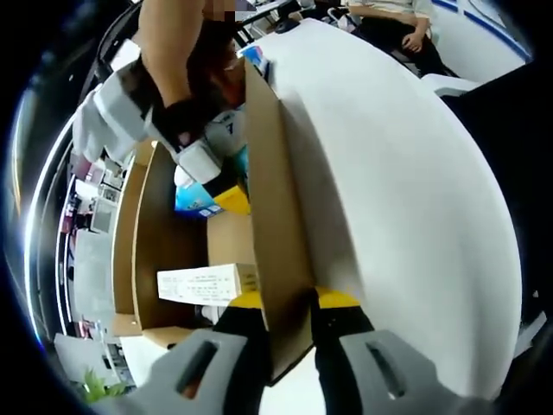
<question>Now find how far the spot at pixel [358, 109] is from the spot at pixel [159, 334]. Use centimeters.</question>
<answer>around 30.6 cm</answer>
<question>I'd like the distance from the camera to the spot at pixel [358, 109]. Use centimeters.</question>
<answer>around 17.6 cm</answer>
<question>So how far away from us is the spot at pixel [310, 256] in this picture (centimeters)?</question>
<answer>around 15.5 cm</answer>
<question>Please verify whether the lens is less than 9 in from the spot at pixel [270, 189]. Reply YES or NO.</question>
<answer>YES</answer>
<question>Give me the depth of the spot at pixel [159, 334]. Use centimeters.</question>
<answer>around 10.1 cm</answer>
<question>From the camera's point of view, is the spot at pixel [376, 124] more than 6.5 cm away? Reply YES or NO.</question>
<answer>YES</answer>
